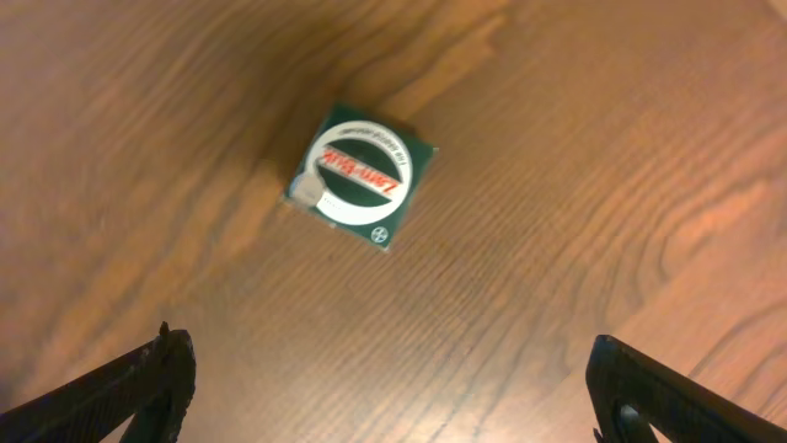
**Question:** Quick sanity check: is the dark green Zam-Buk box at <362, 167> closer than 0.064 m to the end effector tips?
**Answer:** no

